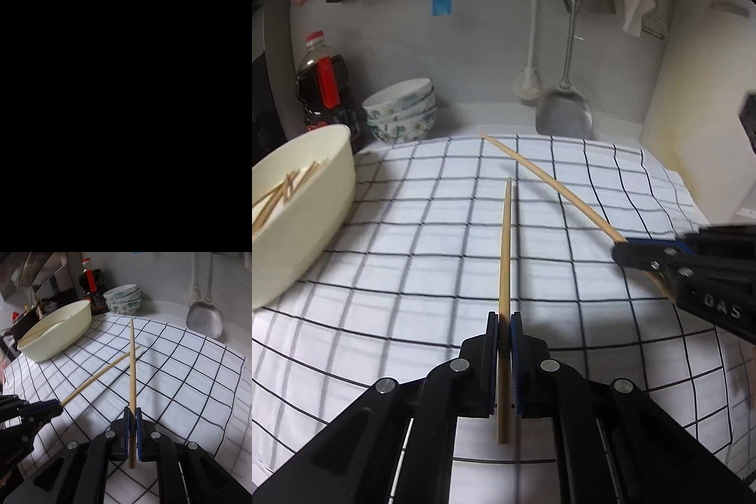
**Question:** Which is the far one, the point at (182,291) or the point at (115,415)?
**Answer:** The point at (182,291)

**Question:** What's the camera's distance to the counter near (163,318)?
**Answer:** Approximately 12.8 in

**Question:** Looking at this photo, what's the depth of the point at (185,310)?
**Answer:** Approximately 11.4 in

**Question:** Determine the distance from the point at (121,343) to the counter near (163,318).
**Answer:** Approximately 7.0 in

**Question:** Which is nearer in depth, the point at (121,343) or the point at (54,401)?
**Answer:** The point at (54,401)

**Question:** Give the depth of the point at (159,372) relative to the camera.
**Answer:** Approximately 7.6 in

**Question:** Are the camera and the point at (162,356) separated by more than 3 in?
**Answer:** Yep

